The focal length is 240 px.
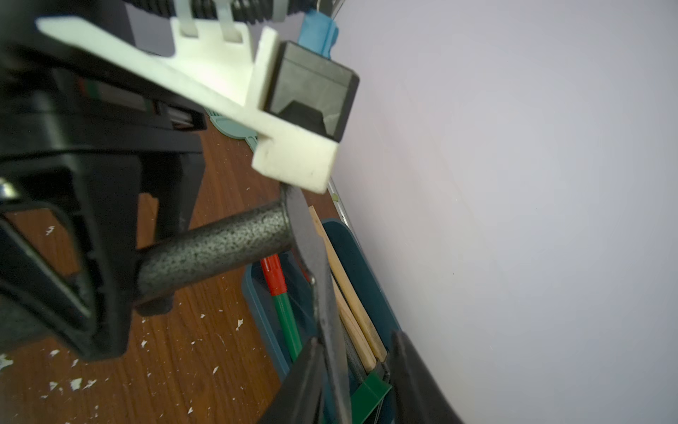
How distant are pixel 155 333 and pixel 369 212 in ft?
1.463

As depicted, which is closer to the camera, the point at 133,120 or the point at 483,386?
the point at 133,120

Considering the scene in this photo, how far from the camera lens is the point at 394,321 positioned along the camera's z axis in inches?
19.57

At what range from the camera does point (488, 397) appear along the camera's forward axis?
1.515 feet

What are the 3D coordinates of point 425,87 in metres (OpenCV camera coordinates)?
(0.148, -0.235, 0.472)

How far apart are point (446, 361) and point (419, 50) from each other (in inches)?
23.67

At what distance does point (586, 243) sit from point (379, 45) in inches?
20.13

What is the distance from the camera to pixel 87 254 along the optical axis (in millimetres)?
86

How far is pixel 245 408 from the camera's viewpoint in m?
0.341

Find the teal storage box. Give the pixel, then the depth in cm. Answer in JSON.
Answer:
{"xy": [259, 308], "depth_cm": 34.9}

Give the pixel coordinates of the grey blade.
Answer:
[317,279]

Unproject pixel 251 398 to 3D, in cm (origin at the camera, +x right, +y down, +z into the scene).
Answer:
(-14.7, 25.5, 35.1)

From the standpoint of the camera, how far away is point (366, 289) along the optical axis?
515 mm

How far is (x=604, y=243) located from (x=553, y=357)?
0.620 feet

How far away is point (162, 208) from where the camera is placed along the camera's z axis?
12.4 cm

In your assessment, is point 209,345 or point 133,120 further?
point 209,345

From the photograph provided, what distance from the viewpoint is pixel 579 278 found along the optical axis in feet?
1.178

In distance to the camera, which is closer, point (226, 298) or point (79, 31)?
point (79, 31)

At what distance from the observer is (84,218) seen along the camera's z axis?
0.263 ft
